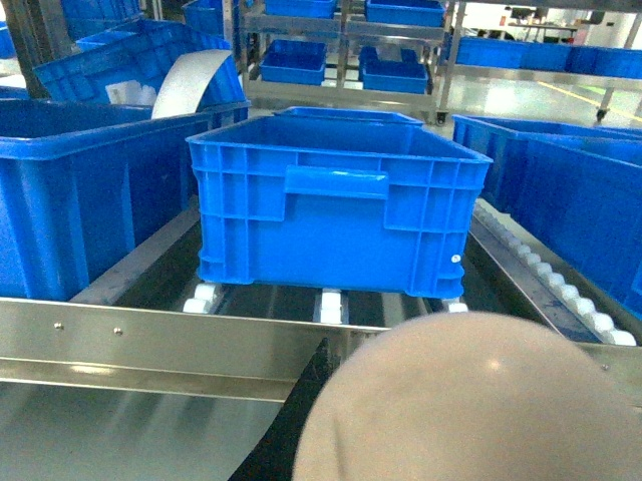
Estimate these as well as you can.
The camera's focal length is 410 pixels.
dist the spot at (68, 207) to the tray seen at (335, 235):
0.261 m
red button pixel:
no red button in view
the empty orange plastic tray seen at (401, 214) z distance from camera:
can't see any empty orange plastic tray
